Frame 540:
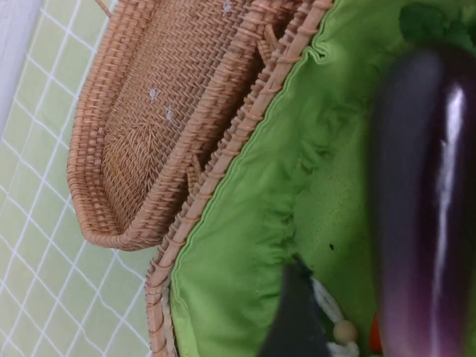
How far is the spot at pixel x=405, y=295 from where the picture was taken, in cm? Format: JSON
{"answer_cm": 18.7}

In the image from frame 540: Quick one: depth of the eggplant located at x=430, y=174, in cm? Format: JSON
{"answer_cm": 17.6}

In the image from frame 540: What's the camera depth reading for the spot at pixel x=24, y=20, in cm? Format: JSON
{"answer_cm": 43.8}

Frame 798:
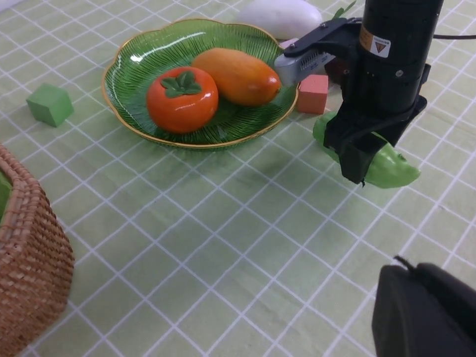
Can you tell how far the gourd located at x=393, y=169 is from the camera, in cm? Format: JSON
{"answer_cm": 41.6}

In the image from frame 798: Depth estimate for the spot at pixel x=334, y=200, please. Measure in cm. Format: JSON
{"answer_cm": 50.4}

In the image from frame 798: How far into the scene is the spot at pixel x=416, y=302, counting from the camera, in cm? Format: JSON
{"answer_cm": 9.5}

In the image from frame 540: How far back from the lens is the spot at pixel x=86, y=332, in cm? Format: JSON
{"answer_cm": 40.0}

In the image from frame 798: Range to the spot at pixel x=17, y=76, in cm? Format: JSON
{"answer_cm": 63.0}

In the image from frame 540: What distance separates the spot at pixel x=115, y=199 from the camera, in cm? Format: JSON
{"answer_cm": 29.3}

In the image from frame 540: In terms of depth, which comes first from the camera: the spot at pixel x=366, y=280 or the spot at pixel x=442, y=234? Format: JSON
{"answer": "spot at pixel x=442, y=234"}

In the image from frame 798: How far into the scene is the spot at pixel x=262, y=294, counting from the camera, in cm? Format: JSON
{"answer_cm": 43.1}

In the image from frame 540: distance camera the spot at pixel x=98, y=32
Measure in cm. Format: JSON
{"answer_cm": 38.3}

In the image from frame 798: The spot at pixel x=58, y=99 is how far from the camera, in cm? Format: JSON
{"answer_cm": 54.3}

